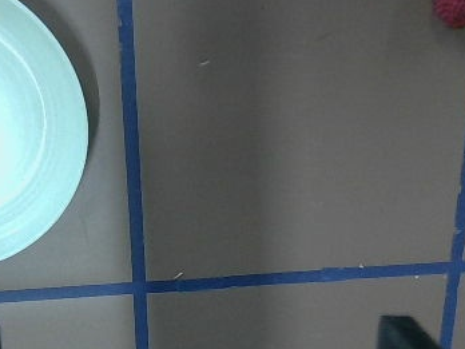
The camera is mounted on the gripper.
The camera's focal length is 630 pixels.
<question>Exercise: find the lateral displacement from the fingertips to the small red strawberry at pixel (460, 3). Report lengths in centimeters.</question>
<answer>right by 17.9 centimeters</answer>
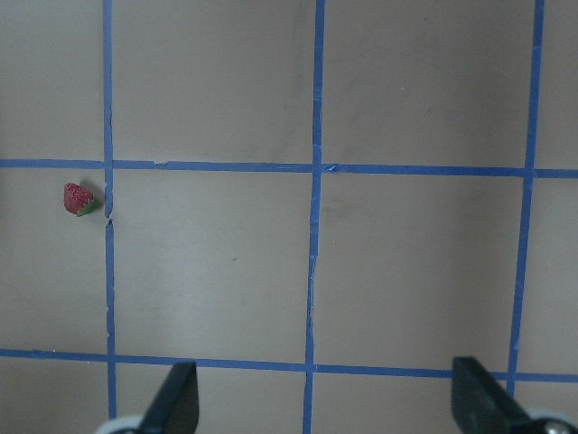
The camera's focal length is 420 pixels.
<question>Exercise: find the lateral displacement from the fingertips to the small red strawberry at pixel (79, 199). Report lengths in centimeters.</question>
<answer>left by 25.3 centimeters</answer>
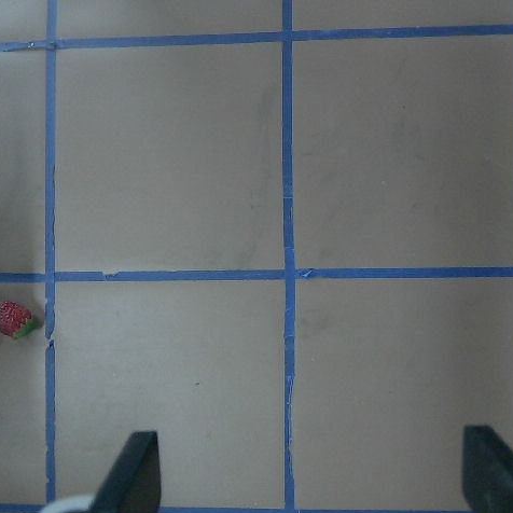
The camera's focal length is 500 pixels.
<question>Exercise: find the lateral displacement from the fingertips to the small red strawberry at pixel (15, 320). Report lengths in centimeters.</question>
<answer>left by 26.2 centimeters</answer>
